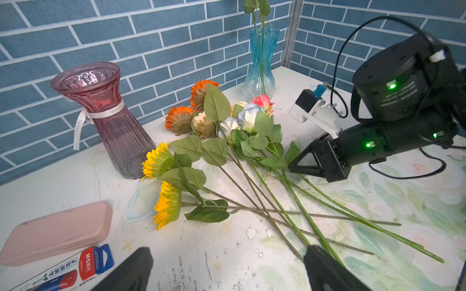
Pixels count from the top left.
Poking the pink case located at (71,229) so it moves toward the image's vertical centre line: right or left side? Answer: Left
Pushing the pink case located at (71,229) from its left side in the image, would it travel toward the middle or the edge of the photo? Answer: The middle
